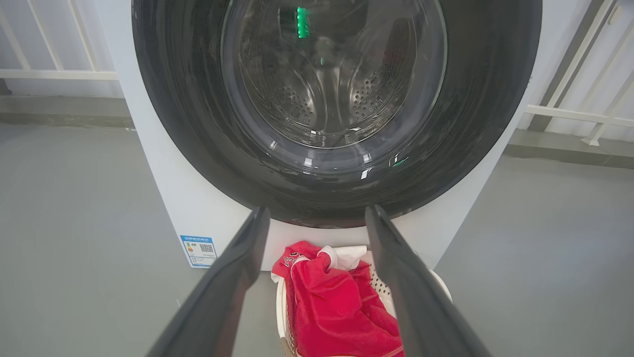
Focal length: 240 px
Which one is more distant from the lens: the point at (205, 173) or the point at (512, 41)?
Answer: the point at (205, 173)
which of the point at (377, 120) and the point at (89, 91) does the camera see from farther away
Answer: the point at (89, 91)
Straight-line distance, the point at (512, 41) to the point at (377, 120)?
Answer: approx. 19.0 cm
The point at (263, 195) is how far from the camera?
Answer: approx. 40.0 cm
